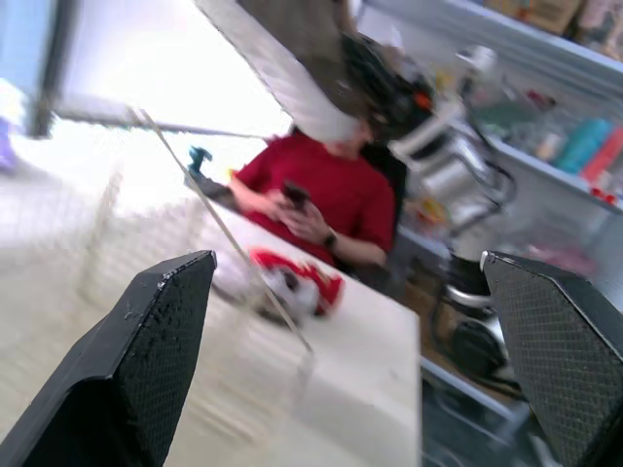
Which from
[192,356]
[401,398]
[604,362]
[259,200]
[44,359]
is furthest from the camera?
[259,200]

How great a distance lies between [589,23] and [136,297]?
1455mm

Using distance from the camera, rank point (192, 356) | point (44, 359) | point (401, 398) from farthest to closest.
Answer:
point (401, 398)
point (44, 359)
point (192, 356)

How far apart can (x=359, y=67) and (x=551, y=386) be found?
33.6 centimetres

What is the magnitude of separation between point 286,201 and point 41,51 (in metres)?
0.684

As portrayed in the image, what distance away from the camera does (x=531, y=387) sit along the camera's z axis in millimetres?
82

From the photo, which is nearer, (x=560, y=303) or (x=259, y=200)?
(x=560, y=303)

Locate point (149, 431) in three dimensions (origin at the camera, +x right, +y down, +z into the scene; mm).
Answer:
(-29, 34, 65)

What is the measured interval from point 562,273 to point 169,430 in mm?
83

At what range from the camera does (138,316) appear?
0.212 feet

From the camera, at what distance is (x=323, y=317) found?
24.28 inches

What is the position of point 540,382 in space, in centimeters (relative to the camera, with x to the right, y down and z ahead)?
(4.6, 3.1, 7.8)

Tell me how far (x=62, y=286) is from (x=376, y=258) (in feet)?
2.490

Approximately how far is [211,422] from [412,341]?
1.385 feet

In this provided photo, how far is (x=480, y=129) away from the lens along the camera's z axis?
401 mm

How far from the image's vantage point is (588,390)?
0.064m

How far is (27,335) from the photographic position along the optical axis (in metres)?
0.343

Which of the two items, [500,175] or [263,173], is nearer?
[500,175]

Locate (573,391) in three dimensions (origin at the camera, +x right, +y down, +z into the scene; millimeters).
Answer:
(46, 28, 68)

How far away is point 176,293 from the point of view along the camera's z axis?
2.99 inches

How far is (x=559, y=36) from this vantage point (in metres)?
1.111

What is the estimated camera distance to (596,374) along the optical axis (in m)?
0.062
